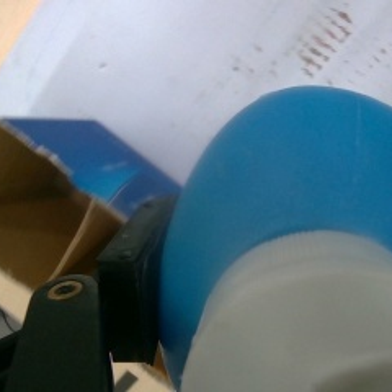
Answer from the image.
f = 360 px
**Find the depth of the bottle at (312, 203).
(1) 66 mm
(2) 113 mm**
(1)

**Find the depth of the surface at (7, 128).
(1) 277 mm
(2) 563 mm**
(1)

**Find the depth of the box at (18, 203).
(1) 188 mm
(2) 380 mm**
(2)

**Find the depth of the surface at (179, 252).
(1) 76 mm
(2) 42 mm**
(1)

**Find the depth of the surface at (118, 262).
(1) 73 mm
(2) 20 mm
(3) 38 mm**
(1)

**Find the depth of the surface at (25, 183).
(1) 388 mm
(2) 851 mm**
(1)

